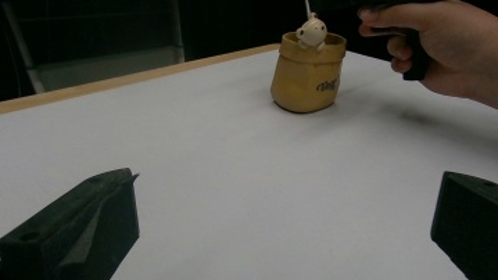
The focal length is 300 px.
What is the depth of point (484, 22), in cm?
26.4
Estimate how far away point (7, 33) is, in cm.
124.1
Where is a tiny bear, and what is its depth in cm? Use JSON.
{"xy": [311, 31], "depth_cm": 30.1}
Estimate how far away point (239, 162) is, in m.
0.276
